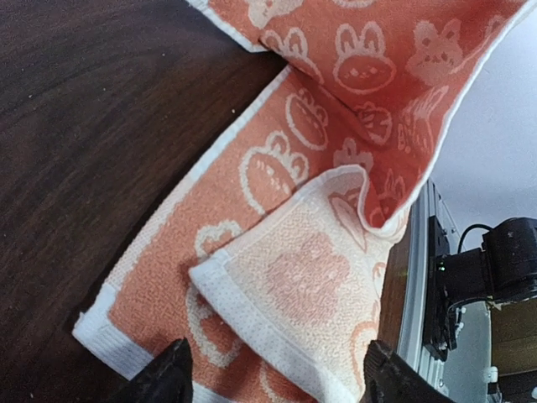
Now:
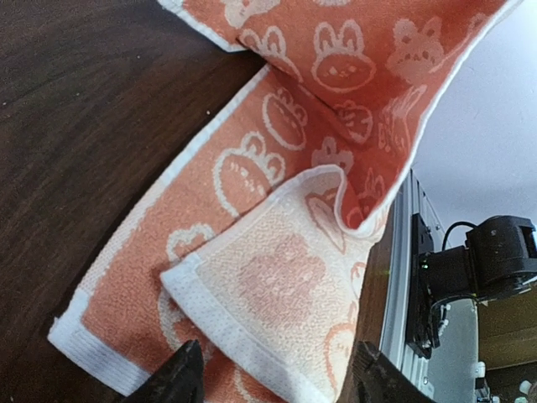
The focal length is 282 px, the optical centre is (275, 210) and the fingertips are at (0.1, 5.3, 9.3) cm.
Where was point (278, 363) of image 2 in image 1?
[306, 359]
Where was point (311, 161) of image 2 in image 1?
[333, 161]
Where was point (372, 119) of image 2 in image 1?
[391, 121]
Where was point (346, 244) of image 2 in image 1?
[368, 244]
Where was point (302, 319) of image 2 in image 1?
[328, 316]
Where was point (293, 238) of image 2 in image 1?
[318, 237]
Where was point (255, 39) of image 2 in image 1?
[277, 39]
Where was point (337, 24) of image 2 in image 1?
[359, 26]
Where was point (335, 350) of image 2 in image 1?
[360, 348]
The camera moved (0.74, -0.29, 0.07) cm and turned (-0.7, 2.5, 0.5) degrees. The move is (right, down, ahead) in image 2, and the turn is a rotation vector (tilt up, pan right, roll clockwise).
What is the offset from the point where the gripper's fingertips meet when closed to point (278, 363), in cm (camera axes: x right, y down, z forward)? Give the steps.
Same point in image 1: (306, 359)
Lens distortion: too large to triangulate
Estimated depth ~ 11.6 cm
Right of the camera ~ 0.1 cm
Down from the camera ~ 7.0 cm
Offset = (right, down, depth) - fingertips = (0.1, 7.0, 11.6) - (0.1, 5.3, 9.3) = (0.0, 1.7, 2.3) cm
Between the fingers? no
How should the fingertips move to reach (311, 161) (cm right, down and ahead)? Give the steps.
Same point in image 1: (333, 161)
Lens distortion: small
Corrected for the turn = (333, 161) rotated by (0.7, -2.5, -0.5) degrees = (320, 157)
Parallax in x = 320 - 311 = 9 px, too small to triangulate
Estimated depth ~ 21.8 cm
Right of the camera = (x - centre x) * depth / focal length = (311 - 275) * 21.8 / 282 = 2.8 cm
Down from the camera = (y - centre y) * depth / focal length = (161 - 210) * 21.8 / 282 = -3.8 cm
Offset = (right, down, depth) - fingertips = (2.8, -3.8, 21.8) - (0.1, 5.3, 9.3) = (2.7, -9.1, 12.5) cm
Between the fingers? no
